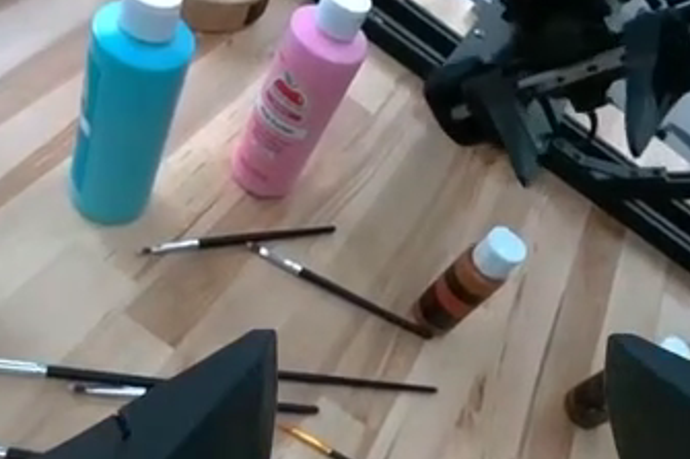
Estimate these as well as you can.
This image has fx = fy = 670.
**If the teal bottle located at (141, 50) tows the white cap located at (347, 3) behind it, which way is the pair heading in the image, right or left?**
left

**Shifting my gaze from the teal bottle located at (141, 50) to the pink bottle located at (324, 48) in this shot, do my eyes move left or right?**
right

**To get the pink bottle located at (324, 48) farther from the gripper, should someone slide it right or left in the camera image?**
left

